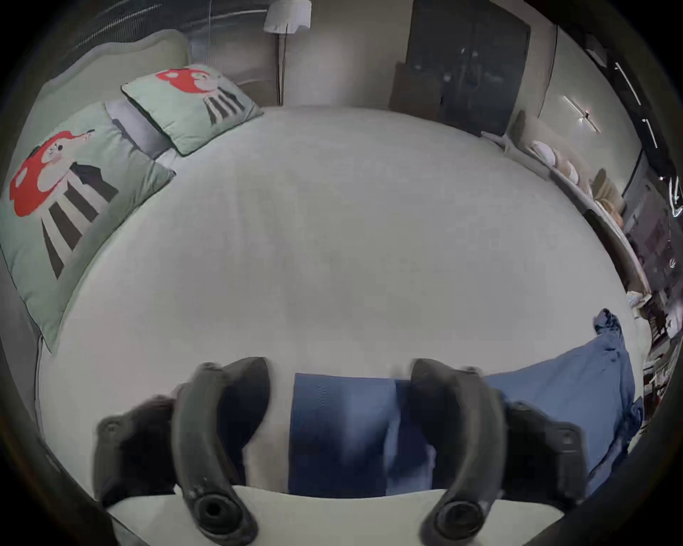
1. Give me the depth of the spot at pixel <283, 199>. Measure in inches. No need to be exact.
9 in
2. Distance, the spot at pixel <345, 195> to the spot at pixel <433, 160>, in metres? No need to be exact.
0.26 m
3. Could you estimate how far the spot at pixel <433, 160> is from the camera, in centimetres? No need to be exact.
35 cm
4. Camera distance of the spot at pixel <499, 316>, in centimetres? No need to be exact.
15 cm
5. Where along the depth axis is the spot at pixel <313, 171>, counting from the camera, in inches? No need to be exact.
11 in
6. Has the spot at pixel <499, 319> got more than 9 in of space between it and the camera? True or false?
false
